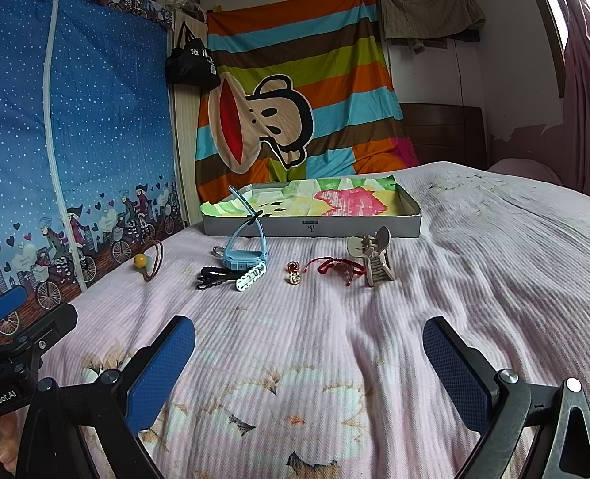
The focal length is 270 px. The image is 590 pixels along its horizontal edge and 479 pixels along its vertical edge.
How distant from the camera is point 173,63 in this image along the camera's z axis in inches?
43.13

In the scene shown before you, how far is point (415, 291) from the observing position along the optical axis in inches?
9.84

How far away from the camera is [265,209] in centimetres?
54.4

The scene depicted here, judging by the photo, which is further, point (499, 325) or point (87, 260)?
point (87, 260)

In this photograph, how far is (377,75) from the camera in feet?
4.83

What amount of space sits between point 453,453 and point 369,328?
0.431ft

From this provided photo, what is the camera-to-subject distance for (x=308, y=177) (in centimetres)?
143.3

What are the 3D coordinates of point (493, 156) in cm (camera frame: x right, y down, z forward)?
(135.8, -58.0, 144.6)

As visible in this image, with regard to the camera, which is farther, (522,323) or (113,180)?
(113,180)

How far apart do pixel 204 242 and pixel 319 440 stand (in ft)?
1.10

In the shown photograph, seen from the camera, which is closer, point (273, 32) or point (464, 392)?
point (464, 392)

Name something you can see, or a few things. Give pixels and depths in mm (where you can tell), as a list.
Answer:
- red string bracelet [335, 267]
- blue watch [245, 253]: 345 mm
- little gold charm [293, 275]: 307 mm
- black bag [192, 61]: 1132 mm
- shallow grey box [313, 227]: 389 mm
- striped cloth [296, 79]: 1579 mm

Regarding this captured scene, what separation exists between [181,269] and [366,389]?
255 mm

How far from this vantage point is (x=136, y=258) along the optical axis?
1.005 ft

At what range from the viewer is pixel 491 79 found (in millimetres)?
1245

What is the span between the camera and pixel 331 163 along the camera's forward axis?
146.2cm

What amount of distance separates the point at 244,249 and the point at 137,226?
83.3cm

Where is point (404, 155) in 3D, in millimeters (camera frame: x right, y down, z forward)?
(655, -506, 1486)
